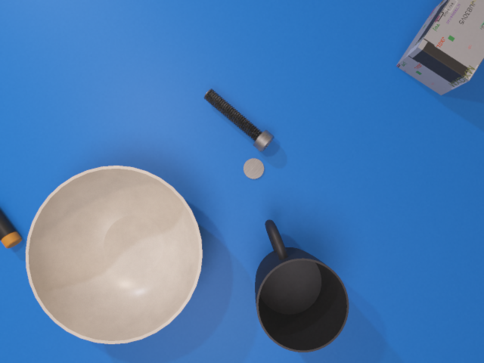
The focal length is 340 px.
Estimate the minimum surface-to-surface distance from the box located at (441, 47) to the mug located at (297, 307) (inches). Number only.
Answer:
9.8
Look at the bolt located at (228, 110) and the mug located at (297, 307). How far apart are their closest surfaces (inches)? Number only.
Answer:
3.3
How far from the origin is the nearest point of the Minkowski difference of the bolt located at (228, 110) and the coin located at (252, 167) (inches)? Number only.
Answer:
0.4
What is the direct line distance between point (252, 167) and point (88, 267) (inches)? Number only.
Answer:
9.0
